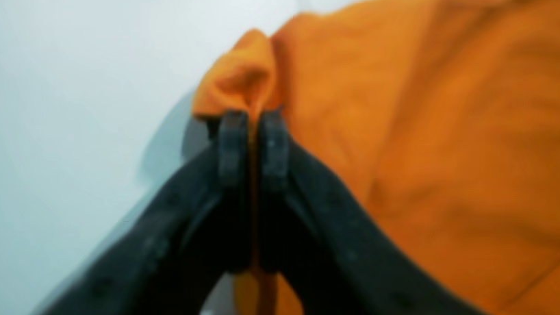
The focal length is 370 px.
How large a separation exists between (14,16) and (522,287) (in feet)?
0.835

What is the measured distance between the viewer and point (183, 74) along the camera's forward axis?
13.2cm

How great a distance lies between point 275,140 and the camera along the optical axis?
0.307 feet

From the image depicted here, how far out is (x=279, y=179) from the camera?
8.8 centimetres

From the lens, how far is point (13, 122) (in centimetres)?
10.6

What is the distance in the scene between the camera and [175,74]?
0.428 feet

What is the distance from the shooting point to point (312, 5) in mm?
158

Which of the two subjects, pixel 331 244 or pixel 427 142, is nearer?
pixel 331 244

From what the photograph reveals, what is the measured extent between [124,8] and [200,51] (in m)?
0.029

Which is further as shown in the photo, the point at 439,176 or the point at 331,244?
the point at 439,176

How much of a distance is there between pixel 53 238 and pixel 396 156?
14.0 cm

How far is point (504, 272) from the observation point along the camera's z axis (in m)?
0.195

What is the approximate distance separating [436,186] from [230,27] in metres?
0.117

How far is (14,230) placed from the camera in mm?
106

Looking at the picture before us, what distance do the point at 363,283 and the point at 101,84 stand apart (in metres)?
0.103

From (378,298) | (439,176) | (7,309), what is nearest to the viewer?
(378,298)

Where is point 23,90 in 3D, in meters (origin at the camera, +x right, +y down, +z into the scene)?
(-0.078, -0.020, 0.108)

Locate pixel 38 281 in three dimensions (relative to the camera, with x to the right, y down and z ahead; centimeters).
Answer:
(-7.4, 3.8, 10.8)

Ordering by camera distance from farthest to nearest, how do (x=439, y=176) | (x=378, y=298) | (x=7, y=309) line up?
(x=439, y=176) > (x=7, y=309) > (x=378, y=298)

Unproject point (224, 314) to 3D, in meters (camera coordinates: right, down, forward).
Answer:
(-0.020, 0.056, 0.130)

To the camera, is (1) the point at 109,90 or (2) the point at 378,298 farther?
(1) the point at 109,90

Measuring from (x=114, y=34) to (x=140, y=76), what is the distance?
0.016m

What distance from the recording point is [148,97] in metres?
0.126
